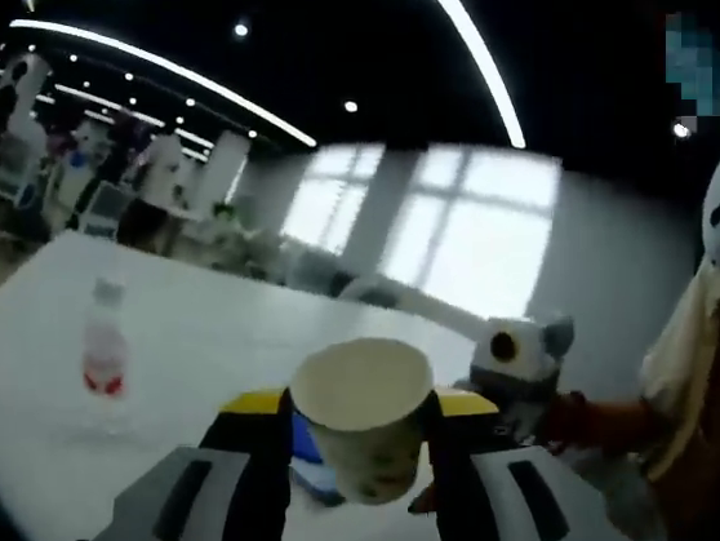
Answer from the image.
(1) What's the z-distance of pixel x=270, y=267 from the camera?
Solution: About 2.9m.
(2) Is pixel x=318, y=274 nearer to the point the photo was taken from than the white tabletop at x=191, y=332?
Solution: No.
(3) Based on this photo, what's the distance between pixel x=320, y=315 and the white tabletop at x=191, y=332?
Solution: About 0.6m.
(4) Any idea how far pixel x=480, y=158 is from pixel x=318, y=274?
Solution: About 2.2m.
(5) I want to know how far pixel x=540, y=154 is from the camera.
Solution: About 2.2m.
